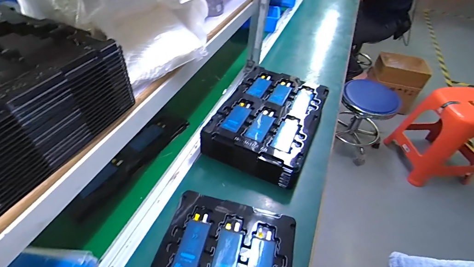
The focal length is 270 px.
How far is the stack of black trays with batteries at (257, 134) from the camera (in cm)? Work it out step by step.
Opposite edges: (282, 73), (244, 172)
Actual span ≈ 27.7 cm
Span in pixels = √((282 - 244)² + (172 - 73)²) = 106 px
Distance = focal length · actual span / span in pixels = 270 · 27.7 / 106 = 70.6 cm
